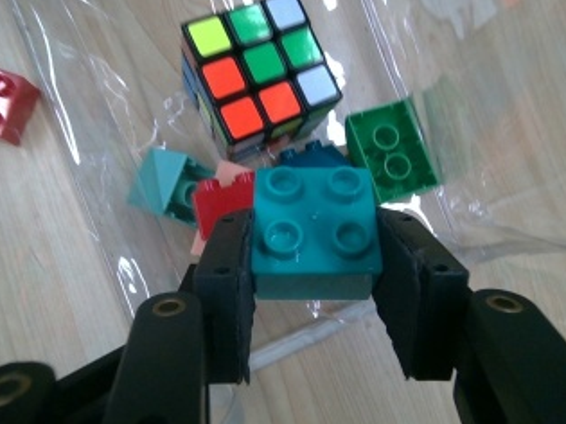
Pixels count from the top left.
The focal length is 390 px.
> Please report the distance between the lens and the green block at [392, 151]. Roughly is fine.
8 inches
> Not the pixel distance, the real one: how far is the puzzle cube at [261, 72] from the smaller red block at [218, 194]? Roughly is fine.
2 inches
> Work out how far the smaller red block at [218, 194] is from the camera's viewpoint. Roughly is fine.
6 inches
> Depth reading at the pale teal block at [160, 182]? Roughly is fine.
7 inches
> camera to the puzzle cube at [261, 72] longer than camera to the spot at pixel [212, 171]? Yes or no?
no
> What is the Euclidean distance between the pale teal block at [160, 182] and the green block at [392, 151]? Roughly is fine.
5 inches
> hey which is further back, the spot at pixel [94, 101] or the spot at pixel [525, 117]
the spot at pixel [525, 117]
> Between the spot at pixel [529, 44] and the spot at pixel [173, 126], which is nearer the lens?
the spot at pixel [173, 126]
